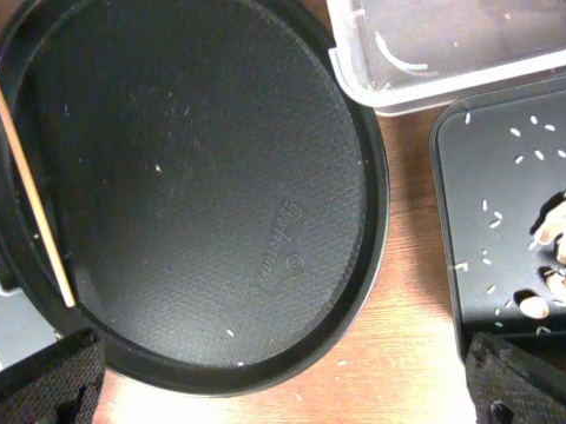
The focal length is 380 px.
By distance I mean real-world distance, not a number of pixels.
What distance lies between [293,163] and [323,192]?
0.104ft

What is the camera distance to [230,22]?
0.275 meters

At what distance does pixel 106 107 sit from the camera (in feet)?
1.044

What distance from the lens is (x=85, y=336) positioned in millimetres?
88

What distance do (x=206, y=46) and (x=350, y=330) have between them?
24.9 cm

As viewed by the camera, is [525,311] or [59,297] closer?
[525,311]

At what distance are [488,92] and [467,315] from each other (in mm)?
158

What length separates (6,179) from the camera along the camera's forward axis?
0.357 m

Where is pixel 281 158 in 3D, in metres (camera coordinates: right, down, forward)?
(-0.001, -0.040, 0.289)

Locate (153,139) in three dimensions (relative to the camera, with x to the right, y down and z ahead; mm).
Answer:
(-106, -60, 314)

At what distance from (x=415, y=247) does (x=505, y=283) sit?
0.065m

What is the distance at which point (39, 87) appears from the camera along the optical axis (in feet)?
1.084

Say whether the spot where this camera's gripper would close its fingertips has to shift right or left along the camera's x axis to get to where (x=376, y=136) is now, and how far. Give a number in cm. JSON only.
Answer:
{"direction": "right", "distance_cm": 6.1}

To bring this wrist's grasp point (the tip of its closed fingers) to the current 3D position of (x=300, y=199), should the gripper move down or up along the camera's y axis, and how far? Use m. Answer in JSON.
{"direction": "up", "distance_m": 0.044}

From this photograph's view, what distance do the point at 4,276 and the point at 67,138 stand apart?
0.152m

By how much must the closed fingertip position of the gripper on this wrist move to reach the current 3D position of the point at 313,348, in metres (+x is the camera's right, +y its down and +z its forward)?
(0.024, 0.075, 0.212)

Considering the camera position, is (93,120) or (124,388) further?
(124,388)

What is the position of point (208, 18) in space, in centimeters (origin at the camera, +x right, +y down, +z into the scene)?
(-5.5, -14.2, 27.8)

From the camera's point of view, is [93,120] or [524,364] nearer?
[524,364]

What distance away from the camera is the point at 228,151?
299 mm

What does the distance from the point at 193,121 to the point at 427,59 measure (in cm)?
17.5

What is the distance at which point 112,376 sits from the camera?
39.8cm

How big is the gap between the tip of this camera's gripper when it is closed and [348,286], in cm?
20.8

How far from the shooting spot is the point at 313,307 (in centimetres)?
31.1

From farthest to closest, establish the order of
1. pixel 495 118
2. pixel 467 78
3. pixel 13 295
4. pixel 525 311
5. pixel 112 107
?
pixel 13 295, pixel 112 107, pixel 525 311, pixel 495 118, pixel 467 78

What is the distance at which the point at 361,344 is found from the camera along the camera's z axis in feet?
1.029

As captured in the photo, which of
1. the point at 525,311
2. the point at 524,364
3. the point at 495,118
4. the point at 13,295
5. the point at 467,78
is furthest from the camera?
the point at 13,295
